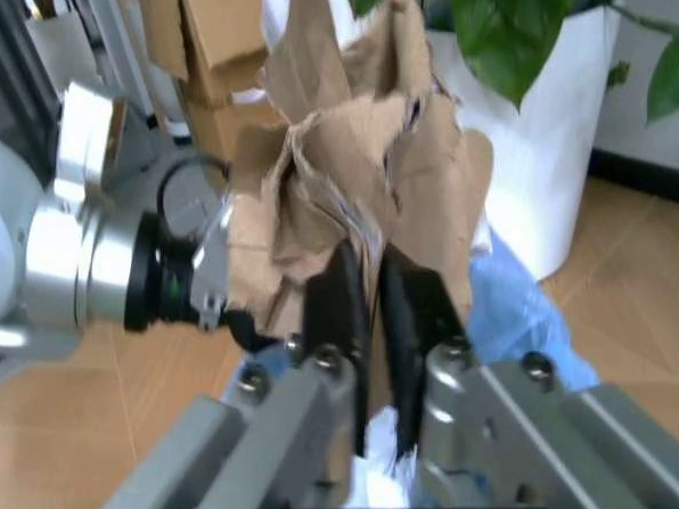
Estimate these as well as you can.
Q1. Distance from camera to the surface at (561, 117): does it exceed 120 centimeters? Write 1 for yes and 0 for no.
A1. 0

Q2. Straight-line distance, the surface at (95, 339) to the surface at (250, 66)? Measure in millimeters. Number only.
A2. 668

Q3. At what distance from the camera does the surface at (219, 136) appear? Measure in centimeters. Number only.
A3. 101.9

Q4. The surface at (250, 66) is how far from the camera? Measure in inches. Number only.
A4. 38.3

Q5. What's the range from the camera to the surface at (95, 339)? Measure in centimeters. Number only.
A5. 92.0

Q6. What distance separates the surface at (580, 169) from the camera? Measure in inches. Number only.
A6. 28.5

